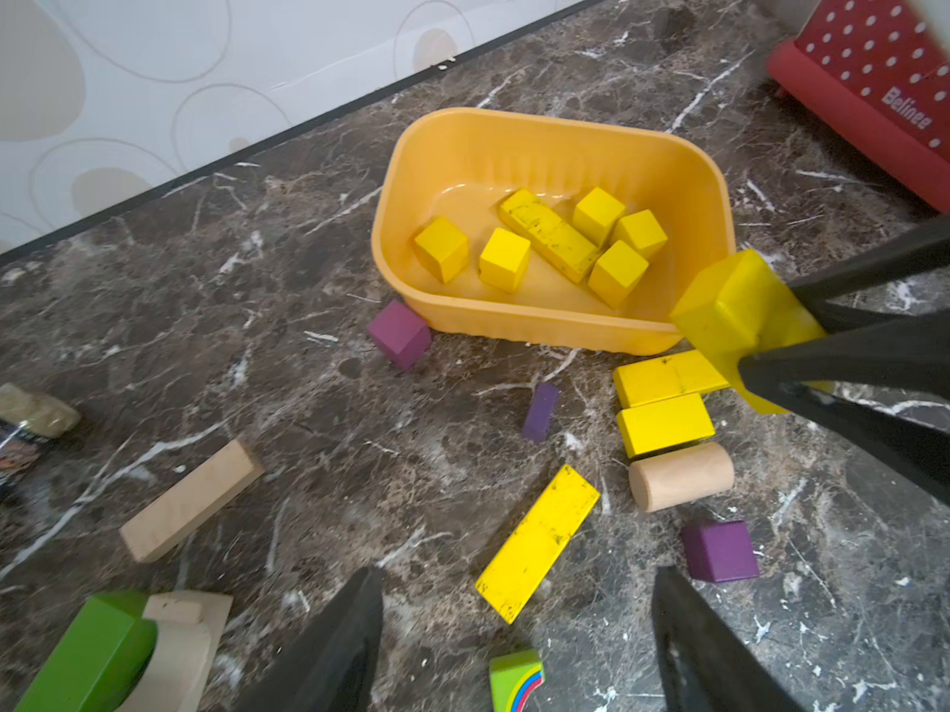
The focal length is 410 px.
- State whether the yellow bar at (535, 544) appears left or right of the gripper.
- Right.
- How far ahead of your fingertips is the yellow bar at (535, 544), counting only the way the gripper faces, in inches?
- 4.4 inches.
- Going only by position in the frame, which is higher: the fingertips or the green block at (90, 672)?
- The fingertips.
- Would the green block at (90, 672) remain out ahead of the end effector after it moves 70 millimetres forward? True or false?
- False.
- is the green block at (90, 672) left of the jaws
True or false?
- True.
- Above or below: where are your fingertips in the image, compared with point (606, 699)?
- Above.
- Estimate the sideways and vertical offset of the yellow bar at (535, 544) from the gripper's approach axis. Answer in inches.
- 0.5 inches to the right and 4.7 inches down.
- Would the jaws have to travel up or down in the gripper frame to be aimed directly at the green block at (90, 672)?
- Down.
